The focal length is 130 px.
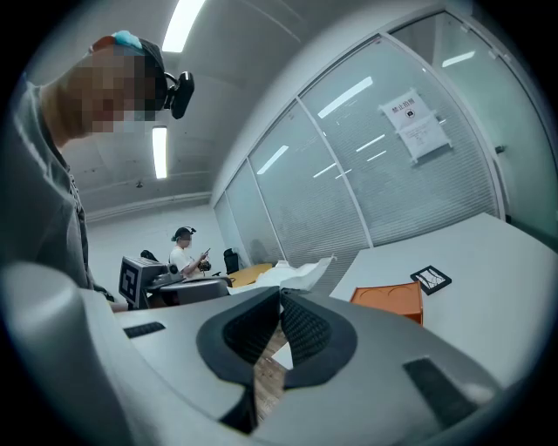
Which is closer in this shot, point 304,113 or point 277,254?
point 304,113

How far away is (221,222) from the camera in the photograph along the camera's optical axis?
3.281 m

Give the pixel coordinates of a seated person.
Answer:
(184, 253)

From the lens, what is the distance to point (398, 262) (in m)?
0.560

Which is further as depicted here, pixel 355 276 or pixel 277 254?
pixel 277 254

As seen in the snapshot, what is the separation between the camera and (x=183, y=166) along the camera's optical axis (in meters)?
2.882

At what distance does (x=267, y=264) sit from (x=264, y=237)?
1.401 ft

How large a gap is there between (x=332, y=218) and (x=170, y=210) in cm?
390.4

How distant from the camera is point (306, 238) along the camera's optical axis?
4.781ft

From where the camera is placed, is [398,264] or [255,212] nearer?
[398,264]

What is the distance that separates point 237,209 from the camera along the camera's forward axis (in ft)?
8.112

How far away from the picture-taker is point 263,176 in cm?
172.9

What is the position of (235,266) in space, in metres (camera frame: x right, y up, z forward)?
(-1.026, -1.064, 2.945)

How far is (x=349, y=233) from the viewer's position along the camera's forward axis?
3.608 feet

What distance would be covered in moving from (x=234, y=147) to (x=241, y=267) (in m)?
2.577

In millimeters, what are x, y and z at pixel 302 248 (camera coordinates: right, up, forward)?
(270, -318, 1539)

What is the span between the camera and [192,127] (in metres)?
2.038

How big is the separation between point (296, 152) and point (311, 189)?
42.5 centimetres
